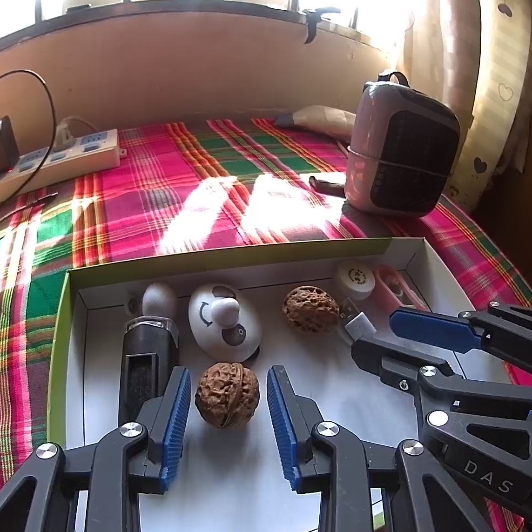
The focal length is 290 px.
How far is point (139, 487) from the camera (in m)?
0.065
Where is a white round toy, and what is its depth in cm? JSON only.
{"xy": [224, 322], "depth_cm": 13.7}
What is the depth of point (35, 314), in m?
0.156
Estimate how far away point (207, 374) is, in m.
0.122
